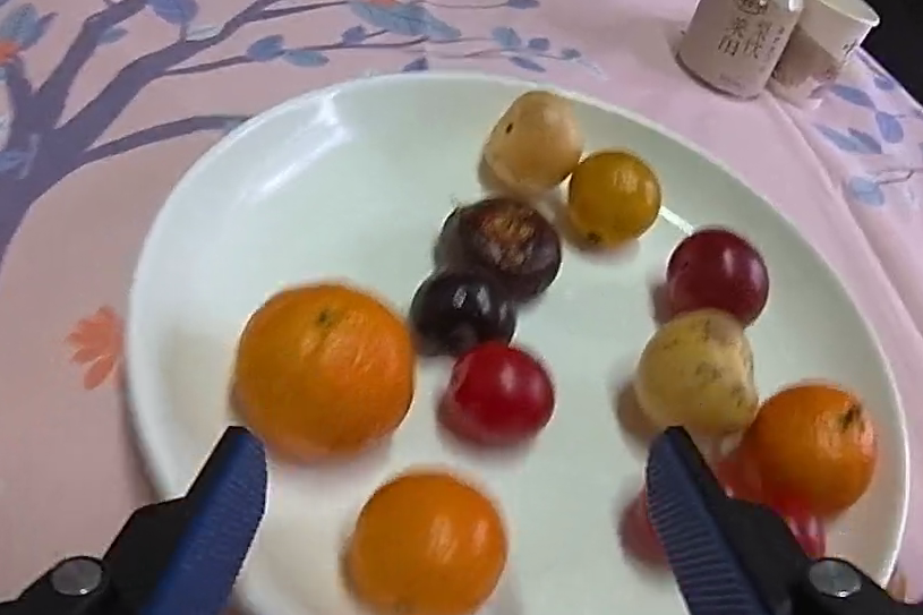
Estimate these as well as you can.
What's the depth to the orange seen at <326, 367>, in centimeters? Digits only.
16.3
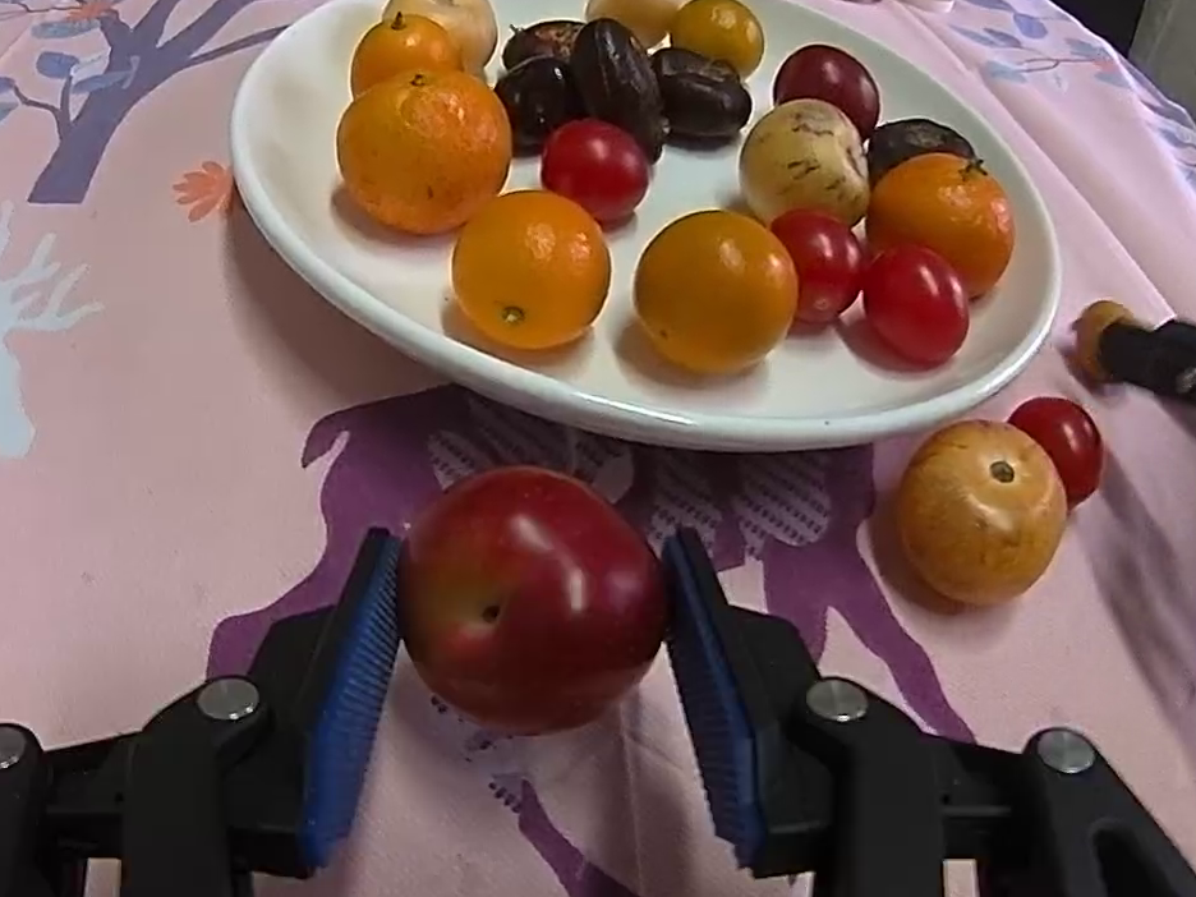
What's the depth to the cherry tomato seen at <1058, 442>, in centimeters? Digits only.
16.4
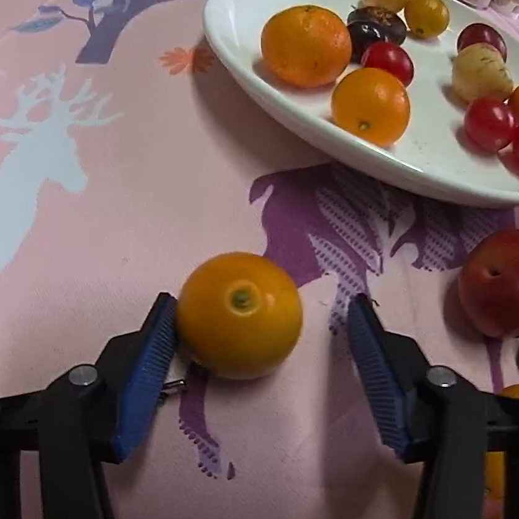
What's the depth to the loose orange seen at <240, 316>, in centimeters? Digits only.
9.5
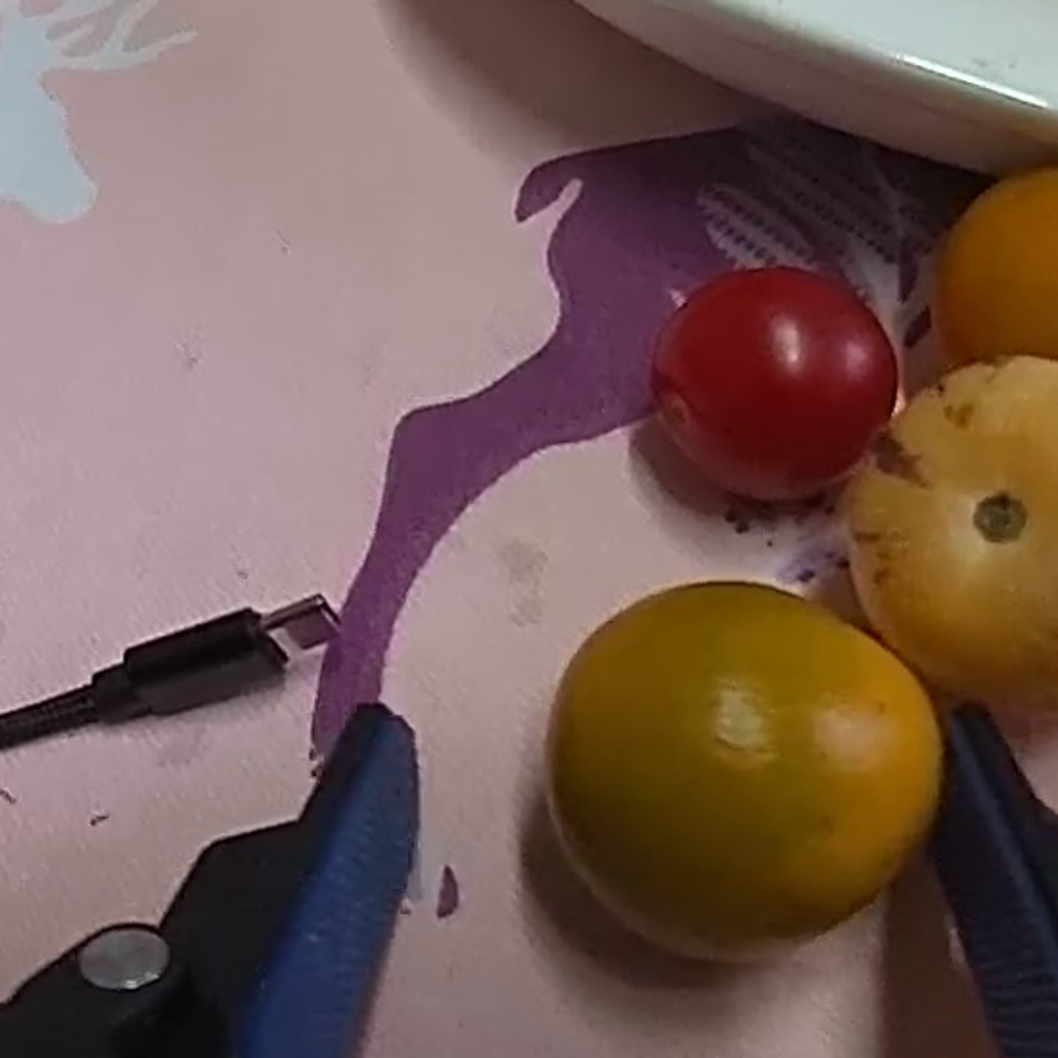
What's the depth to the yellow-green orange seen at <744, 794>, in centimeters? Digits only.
9.8
